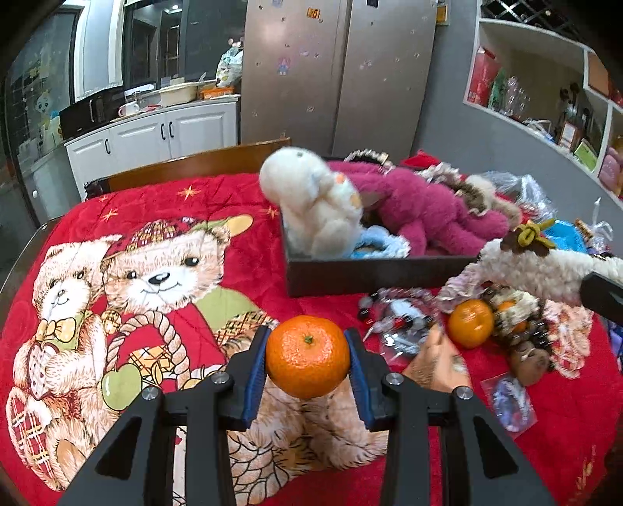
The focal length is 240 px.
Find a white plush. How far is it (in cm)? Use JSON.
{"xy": [321, 206], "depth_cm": 15.6}
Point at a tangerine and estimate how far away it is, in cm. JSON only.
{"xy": [308, 355], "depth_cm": 9.0}
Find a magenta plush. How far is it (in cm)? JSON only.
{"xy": [416, 209], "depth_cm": 21.1}
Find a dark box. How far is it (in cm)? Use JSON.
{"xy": [308, 276], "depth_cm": 16.9}
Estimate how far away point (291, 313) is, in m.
0.175
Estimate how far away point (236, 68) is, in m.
1.044
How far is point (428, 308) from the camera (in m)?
0.182
